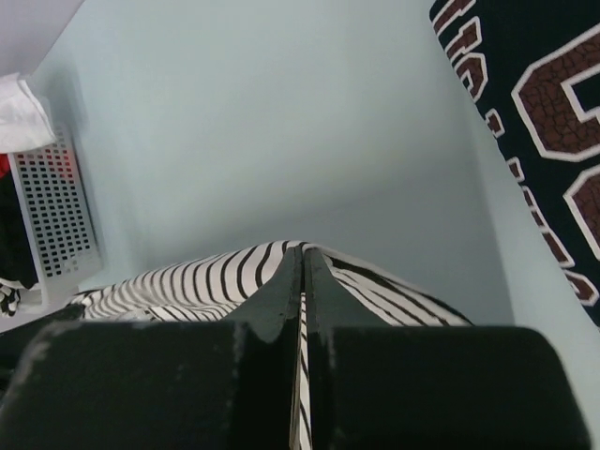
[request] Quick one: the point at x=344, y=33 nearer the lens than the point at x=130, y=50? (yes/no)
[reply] yes
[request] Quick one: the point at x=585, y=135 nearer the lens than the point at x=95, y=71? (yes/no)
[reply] yes
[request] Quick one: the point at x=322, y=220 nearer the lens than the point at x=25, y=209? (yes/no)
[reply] yes
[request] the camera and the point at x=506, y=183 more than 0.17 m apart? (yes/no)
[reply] yes
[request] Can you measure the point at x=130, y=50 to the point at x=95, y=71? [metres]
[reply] 0.11
